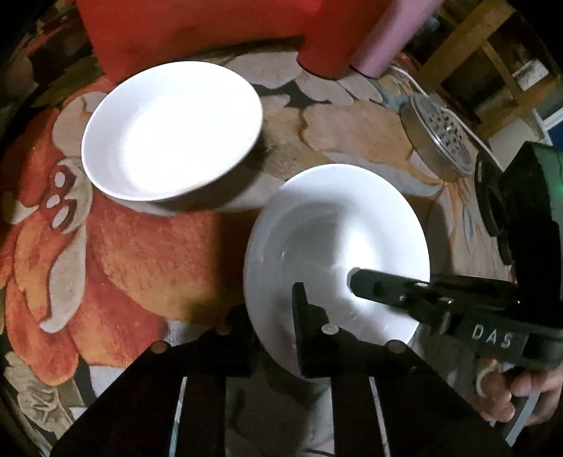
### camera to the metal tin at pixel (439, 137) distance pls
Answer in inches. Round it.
Approximately 7 in.

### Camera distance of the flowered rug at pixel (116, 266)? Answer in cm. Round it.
Approximately 11 cm.

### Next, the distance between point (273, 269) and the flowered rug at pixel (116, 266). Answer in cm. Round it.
Approximately 10 cm.

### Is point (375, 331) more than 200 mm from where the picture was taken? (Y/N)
N.

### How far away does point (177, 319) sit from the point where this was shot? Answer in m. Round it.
Approximately 0.12 m.

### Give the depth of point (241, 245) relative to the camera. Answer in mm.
Approximately 137 mm.

